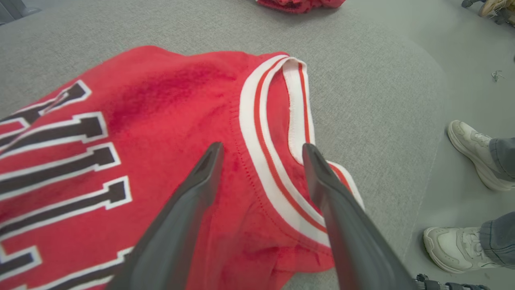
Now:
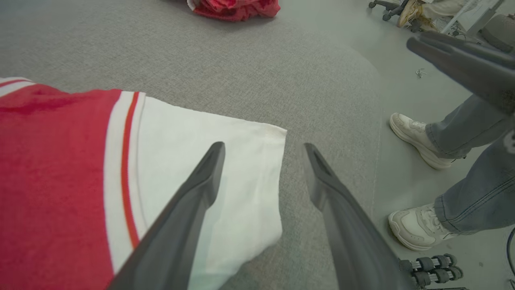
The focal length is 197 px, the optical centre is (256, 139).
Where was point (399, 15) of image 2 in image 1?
[483, 2]
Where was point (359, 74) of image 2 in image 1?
[425, 81]
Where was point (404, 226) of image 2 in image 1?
[440, 244]
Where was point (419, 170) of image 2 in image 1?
[472, 188]
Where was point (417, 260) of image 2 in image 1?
[447, 284]
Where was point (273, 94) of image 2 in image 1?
[328, 100]
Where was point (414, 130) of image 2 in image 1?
[475, 143]
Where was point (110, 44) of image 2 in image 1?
[180, 36]
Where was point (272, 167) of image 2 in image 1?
hidden
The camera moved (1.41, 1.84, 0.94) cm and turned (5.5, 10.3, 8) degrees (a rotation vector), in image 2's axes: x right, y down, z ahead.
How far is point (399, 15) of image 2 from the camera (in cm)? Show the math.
Match in image 1: (483, 2)
Lens distortion: too large to triangulate
Depth by eye ≈ 194.9 cm
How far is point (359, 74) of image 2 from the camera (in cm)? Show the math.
Match in image 1: (425, 81)
Lens distortion: too large to triangulate
Depth by eye ≈ 30.6 cm
